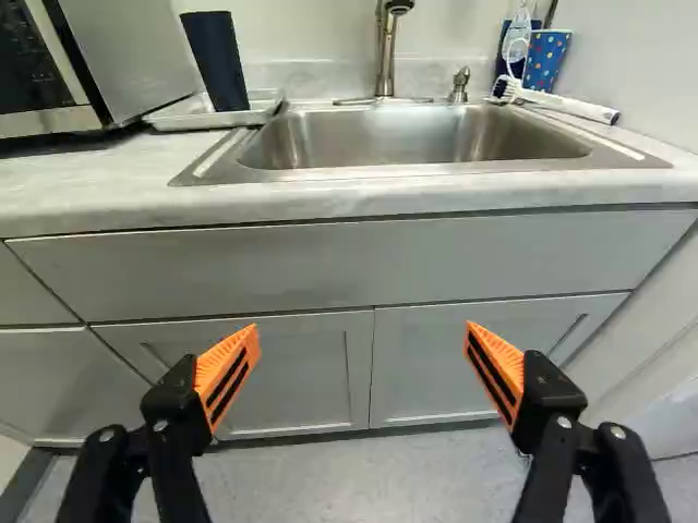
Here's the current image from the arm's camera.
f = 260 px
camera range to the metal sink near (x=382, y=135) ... 68 cm
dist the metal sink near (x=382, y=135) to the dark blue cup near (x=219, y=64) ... 38 cm
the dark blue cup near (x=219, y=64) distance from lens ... 48 cm
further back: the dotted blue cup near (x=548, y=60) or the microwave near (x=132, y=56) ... The dotted blue cup
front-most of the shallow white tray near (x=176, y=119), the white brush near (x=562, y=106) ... The shallow white tray
